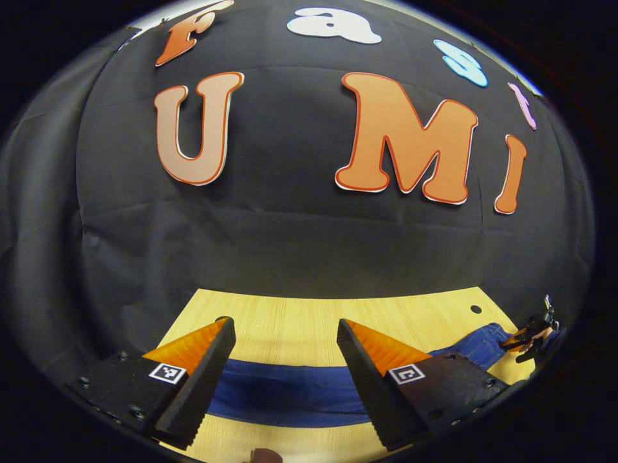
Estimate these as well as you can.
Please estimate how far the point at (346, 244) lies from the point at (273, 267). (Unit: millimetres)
About 212 millimetres.
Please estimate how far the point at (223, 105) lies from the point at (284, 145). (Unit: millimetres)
About 165 millimetres.
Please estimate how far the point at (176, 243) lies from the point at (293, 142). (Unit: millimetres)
About 454 millimetres.
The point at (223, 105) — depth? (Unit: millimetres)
About 320 millimetres.
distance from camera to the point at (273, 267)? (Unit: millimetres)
About 564 millimetres.
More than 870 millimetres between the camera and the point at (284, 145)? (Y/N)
N.
